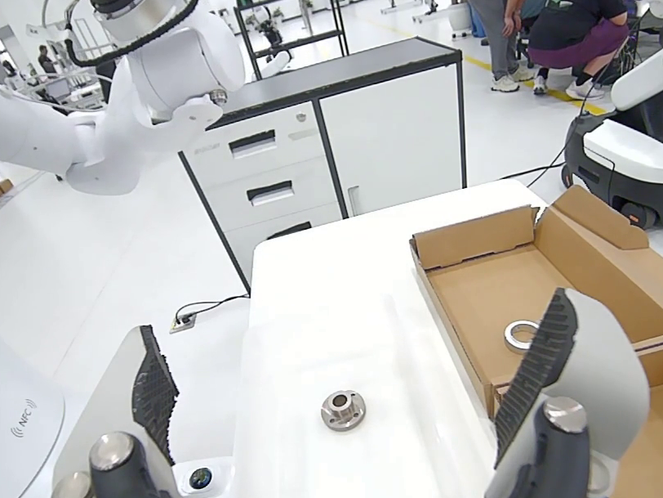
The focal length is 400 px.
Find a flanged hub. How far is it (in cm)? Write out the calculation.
Pixel: (344, 411)
Endpoints: (321, 410), (365, 410)
Apparent size = 365 − 321 = 44 px
Physical size ≈ 5.5 cm
Depth = focal length × physical size / apparent size = 400 × 5.5 / 44 = 50.0 cm
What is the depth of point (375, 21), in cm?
521.3
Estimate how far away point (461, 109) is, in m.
1.015
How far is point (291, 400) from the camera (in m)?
0.528
